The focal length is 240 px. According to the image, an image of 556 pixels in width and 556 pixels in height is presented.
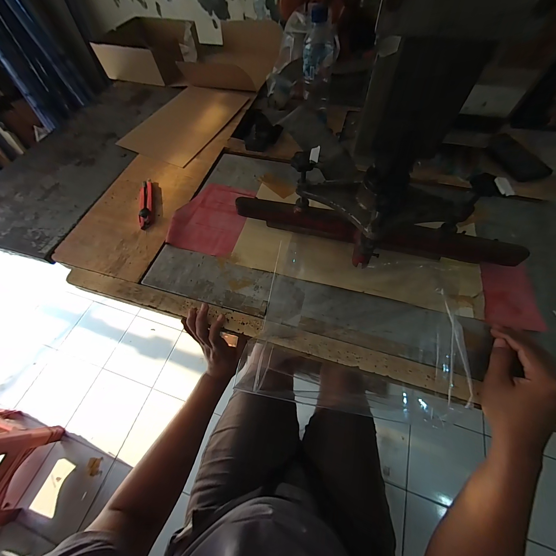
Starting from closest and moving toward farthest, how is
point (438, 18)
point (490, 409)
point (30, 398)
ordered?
point (438, 18), point (490, 409), point (30, 398)

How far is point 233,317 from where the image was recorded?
41.3cm

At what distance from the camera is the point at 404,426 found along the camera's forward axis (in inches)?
42.05

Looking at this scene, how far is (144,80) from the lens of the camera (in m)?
0.92

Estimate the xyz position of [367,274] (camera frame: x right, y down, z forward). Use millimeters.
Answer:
(159, -6, 427)

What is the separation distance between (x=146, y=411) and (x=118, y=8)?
2.37m

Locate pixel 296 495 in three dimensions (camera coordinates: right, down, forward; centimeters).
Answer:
(3.3, 38.5, 42.4)

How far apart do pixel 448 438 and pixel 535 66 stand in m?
1.14

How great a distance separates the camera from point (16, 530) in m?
1.02

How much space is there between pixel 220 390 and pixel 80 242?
43.3 cm

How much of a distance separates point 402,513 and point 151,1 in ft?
9.58

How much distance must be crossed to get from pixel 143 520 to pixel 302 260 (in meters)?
0.48

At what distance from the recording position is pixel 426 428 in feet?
3.32

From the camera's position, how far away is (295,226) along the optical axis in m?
0.47

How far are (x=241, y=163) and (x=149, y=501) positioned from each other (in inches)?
27.37

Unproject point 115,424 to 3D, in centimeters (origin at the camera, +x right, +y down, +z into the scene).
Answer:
(-78.3, 70.6, 115.5)

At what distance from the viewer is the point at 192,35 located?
0.88 metres

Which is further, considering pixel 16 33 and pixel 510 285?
pixel 16 33

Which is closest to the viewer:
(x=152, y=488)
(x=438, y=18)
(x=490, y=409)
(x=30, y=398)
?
(x=438, y=18)

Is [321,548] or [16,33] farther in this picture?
[16,33]

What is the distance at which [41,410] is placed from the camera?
3.905 feet

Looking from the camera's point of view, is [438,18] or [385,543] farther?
[385,543]

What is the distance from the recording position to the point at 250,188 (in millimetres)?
566
